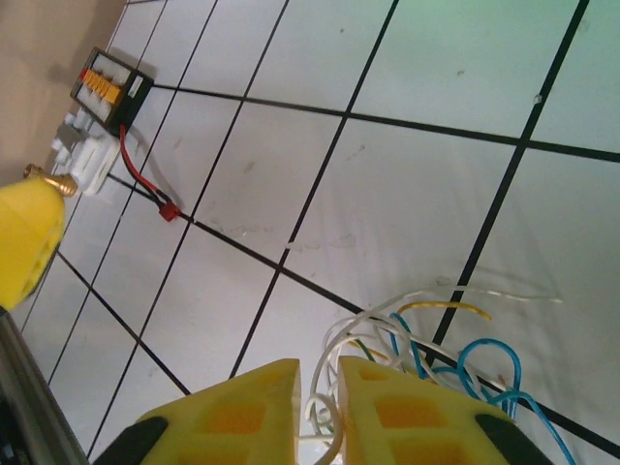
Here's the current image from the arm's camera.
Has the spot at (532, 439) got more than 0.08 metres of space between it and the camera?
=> yes
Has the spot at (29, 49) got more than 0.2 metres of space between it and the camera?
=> yes
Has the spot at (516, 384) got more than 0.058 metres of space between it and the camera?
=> yes
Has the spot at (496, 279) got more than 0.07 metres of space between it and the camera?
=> yes
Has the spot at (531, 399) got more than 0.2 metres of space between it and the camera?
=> no
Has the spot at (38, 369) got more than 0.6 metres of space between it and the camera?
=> no
